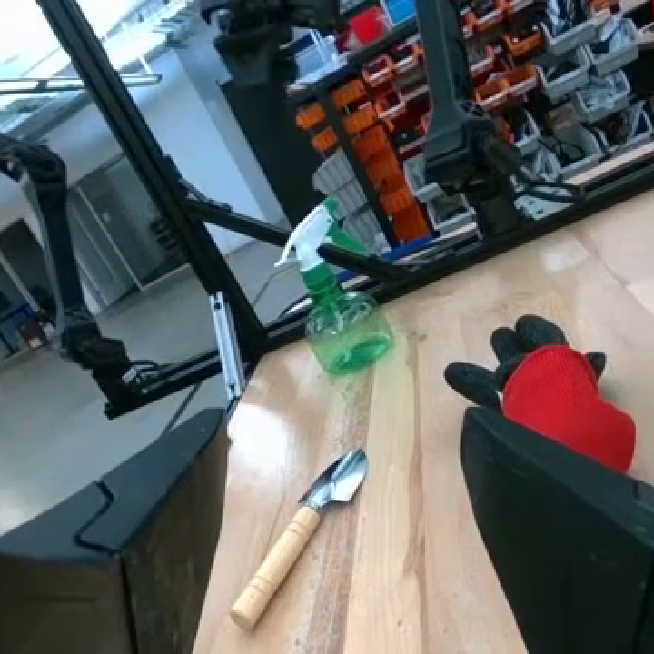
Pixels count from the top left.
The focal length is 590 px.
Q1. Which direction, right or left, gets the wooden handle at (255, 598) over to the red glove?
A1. Right

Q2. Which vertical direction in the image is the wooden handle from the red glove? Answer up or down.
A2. Down

